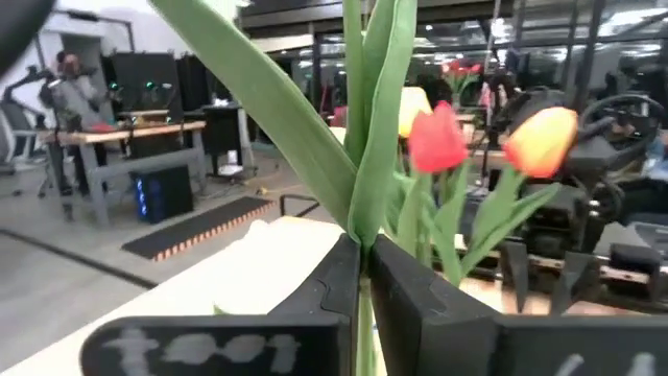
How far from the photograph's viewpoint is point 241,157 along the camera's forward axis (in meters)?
4.770

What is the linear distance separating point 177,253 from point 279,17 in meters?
3.455

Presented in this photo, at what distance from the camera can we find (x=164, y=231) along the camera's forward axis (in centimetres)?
286.2

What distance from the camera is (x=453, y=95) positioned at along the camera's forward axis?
206.1 cm

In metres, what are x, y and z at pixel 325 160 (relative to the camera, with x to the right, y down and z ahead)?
(-0.003, -0.009, 0.101)

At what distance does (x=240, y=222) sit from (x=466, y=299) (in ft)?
10.158

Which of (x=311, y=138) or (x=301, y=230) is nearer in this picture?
(x=311, y=138)

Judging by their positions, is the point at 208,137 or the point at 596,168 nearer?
the point at 596,168

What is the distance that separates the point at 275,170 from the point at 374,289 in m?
4.769

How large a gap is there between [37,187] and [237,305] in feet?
16.401

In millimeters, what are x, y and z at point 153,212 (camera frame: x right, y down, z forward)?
(-1646, 191, 3035)

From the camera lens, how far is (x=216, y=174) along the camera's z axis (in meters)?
4.294

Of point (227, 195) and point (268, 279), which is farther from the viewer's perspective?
point (227, 195)

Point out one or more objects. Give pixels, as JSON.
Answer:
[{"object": "green stem", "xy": [359, 157]}]

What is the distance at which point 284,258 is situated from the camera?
0.396 metres

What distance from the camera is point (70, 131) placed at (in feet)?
9.534

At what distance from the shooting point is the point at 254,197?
3.683 m

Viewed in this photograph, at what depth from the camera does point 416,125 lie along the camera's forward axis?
0.229 m
